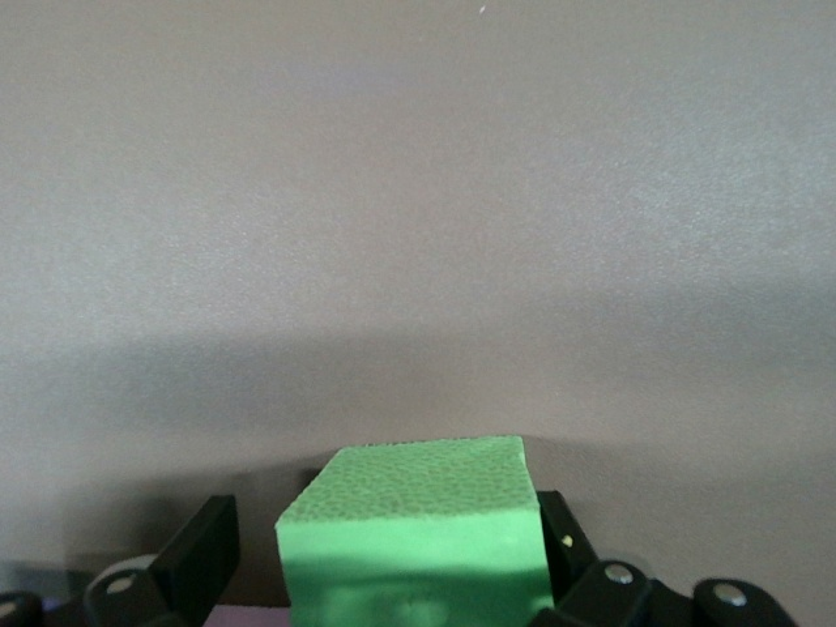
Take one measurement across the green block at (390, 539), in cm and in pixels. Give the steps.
Actual span ≈ 5.6 cm
Opposite edges: (280, 547), (540, 529)
Span in the image = √((540 − 280)² + (547 − 529)²) = 261 px
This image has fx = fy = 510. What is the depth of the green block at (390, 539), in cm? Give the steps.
Distance from the camera = focal length × actual span / span in the image = 510 × 5.6 / 261 = 10.9 cm
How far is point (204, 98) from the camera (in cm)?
17.2
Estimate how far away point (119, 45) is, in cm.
17.5
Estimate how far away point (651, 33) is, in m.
0.155
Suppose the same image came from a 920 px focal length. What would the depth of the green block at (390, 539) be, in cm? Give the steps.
Distance from the camera = focal length × actual span / span in the image = 920 × 5.6 / 261 = 19.7 cm
